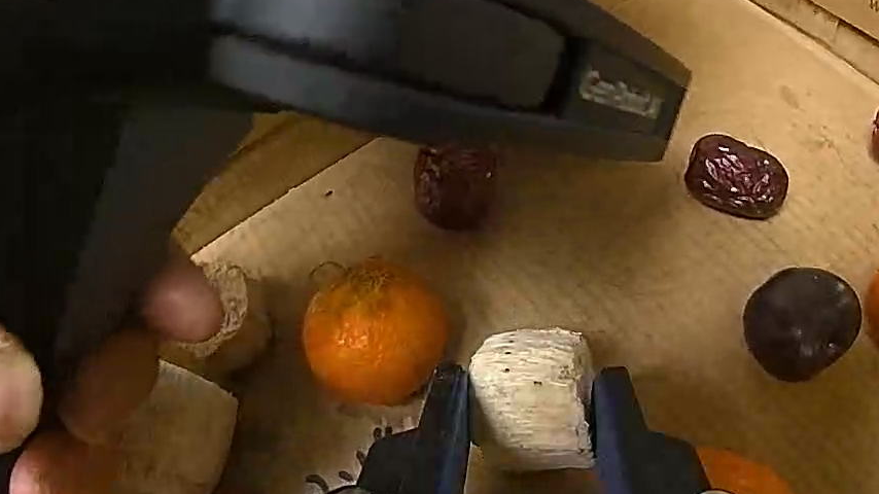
In this gripper camera view, is the dark wrinkled date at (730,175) too wide to fit between fingers that open to 40mm?
(A) No
(B) Yes
(A) No
Would the dark wrinkled date need to be nudged right or left to be horizontally centred in the image?
(A) left
(B) right
(A) left
